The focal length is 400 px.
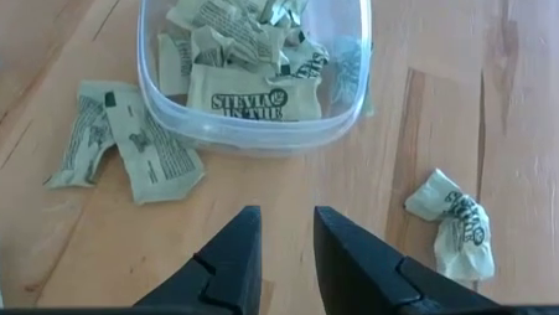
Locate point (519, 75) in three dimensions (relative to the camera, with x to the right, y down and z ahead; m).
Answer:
(0.142, -0.049, 0.245)

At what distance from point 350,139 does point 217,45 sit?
0.082 m

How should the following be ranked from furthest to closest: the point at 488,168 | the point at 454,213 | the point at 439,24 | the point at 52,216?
the point at 439,24 → the point at 488,168 → the point at 454,213 → the point at 52,216

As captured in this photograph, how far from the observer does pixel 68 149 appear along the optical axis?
17.1cm

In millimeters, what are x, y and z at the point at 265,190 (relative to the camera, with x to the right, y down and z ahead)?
(-6, 15, 187)

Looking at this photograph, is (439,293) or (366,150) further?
(366,150)

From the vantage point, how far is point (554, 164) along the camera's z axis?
22.3 cm

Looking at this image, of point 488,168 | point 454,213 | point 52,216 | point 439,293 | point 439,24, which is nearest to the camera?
point 439,293

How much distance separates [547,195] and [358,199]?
0.102 meters

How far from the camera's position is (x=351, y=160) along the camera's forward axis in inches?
7.94

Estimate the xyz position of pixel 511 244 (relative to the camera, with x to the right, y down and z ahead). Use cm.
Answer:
(11.1, 4.2, 19.8)

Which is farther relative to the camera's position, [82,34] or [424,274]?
[82,34]

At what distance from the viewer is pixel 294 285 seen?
0.563 feet

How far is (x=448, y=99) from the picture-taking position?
8.99 inches

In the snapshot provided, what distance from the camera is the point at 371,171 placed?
201mm

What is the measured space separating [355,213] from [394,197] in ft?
0.074

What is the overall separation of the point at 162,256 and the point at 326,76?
0.389ft

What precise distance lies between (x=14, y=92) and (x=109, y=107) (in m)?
0.050

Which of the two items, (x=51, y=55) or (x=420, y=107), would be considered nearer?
(x=51, y=55)

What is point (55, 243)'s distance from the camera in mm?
160

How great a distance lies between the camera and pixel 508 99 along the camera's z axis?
236 millimetres

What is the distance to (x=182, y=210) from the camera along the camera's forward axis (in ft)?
0.578

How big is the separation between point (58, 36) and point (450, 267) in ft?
0.718
